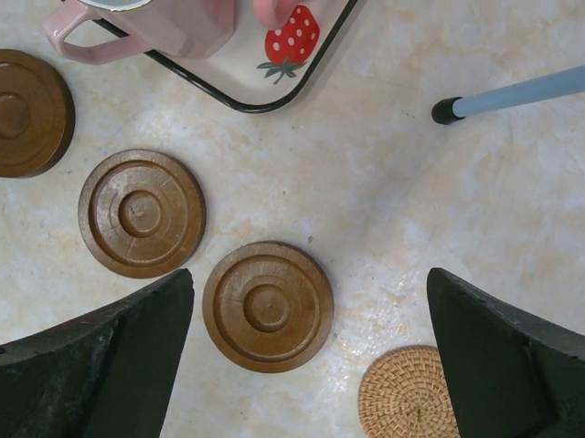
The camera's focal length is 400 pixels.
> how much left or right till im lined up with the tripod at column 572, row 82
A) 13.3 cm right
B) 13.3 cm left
A
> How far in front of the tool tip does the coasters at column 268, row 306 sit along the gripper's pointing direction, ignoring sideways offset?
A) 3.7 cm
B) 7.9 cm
B
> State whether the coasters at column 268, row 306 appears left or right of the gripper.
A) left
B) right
A
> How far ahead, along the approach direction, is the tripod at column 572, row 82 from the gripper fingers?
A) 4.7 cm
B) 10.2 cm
B
